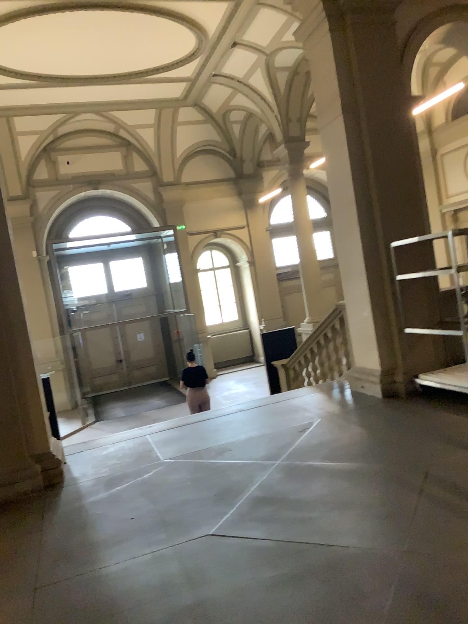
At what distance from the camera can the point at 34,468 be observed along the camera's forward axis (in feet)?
14.5

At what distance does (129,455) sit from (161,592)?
95.6 inches

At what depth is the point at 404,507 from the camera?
10.2 feet

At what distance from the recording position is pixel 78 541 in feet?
11.0

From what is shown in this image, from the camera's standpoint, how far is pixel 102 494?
13.4 feet

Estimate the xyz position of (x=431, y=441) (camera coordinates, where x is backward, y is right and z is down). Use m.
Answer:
(-4.06, 1.54, 1.02)

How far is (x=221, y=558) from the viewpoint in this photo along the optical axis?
2.85 m

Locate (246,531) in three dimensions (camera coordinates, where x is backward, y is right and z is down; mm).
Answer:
(-3111, 68, 1325)

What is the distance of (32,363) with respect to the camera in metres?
4.72

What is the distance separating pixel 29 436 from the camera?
451cm

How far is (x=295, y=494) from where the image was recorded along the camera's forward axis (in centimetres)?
352

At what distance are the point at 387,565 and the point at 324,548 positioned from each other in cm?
36

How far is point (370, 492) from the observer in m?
3.37

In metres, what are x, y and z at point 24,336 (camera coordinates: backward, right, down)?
(-4.64, -1.88, 0.23)
